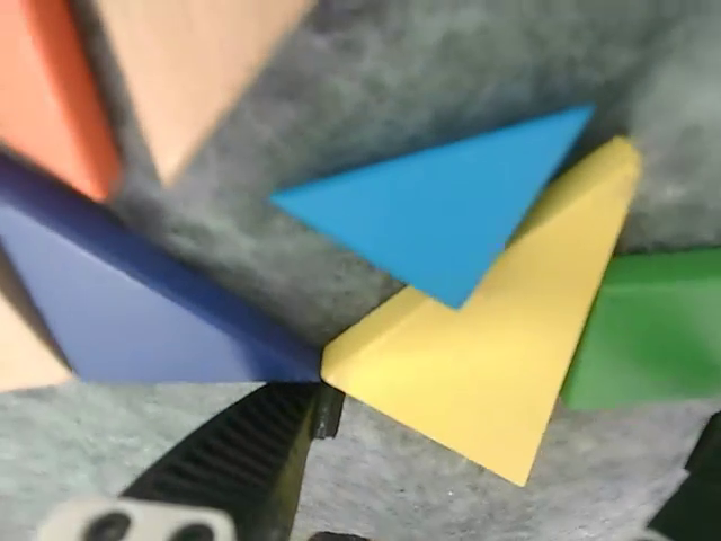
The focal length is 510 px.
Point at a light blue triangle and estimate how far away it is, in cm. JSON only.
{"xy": [439, 213], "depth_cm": 7.7}
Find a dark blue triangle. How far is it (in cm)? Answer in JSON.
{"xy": [123, 303], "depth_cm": 9.1}
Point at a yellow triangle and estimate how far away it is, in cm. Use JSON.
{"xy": [496, 362], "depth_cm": 9.8}
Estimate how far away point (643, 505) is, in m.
0.15
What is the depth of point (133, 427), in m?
0.13
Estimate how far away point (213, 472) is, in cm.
8.2
